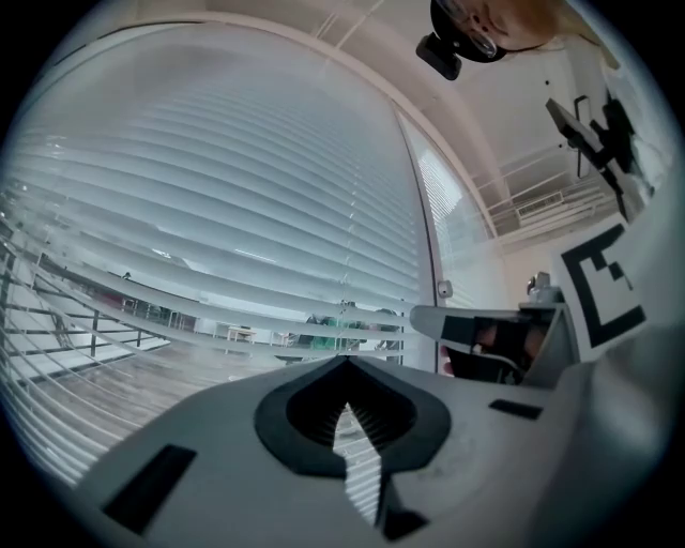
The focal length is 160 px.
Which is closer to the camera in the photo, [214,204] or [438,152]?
[214,204]

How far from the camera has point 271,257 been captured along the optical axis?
15.3 centimetres

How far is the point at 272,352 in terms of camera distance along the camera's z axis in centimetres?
13.7

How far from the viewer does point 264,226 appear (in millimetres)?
154

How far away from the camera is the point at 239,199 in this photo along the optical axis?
0.472 ft

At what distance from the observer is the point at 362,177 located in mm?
268

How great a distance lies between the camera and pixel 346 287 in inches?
7.68

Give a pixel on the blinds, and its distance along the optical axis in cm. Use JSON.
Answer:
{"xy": [236, 193], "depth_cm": 14.3}

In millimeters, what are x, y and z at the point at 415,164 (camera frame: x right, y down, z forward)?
(221, -337, 415)

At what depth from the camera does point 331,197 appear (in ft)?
0.706

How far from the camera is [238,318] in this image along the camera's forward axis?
125mm

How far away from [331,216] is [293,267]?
0.089 meters

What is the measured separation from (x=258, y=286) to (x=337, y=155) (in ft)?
0.831

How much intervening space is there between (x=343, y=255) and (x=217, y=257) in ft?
0.452

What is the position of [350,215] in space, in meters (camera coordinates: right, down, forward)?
(0.010, -0.085, 0.226)

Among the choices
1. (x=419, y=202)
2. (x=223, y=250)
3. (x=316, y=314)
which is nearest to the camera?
(x=223, y=250)

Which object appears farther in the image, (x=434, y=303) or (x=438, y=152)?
(x=438, y=152)

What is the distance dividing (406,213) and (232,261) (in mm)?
320
